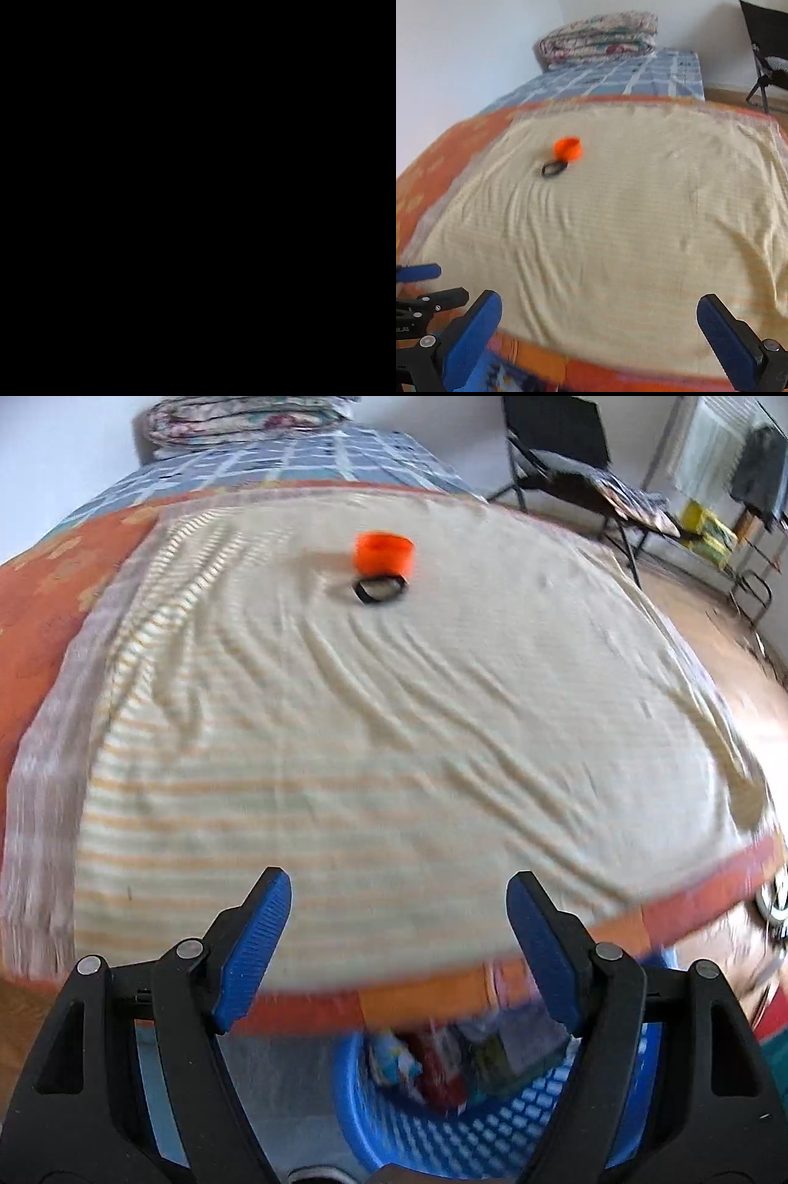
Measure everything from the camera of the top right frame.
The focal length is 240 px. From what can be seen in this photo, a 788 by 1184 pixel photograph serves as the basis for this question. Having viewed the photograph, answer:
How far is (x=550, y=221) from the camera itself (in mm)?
294

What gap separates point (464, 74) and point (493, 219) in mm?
985

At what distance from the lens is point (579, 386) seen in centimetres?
15.5

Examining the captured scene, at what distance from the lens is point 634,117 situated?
470mm

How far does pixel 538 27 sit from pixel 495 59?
1.684 ft

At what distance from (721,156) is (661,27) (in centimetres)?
162.3

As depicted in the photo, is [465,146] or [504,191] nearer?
[504,191]

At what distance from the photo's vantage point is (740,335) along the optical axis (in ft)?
0.202

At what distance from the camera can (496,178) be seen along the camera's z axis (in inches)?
15.78

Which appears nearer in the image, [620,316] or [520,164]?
[620,316]

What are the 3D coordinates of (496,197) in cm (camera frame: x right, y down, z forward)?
(-15.5, -0.1, 36.0)

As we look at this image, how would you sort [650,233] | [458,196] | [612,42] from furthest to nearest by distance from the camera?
[612,42]
[458,196]
[650,233]

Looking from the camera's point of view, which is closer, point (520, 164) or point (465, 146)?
point (520, 164)

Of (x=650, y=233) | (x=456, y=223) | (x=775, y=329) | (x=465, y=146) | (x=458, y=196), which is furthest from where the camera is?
(x=465, y=146)

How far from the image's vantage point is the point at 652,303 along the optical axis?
0.643 feet

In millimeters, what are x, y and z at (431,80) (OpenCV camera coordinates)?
(-688, -522, 757)

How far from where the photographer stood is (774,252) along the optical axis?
0.653 feet

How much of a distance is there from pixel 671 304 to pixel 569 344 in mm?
101

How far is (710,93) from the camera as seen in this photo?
4.796 ft

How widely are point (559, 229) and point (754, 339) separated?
0.245 meters

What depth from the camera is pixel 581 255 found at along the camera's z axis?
24.9 centimetres

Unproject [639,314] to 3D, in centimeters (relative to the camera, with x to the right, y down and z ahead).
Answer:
(4.3, 10.6, 19.2)

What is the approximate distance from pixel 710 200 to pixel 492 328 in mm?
274
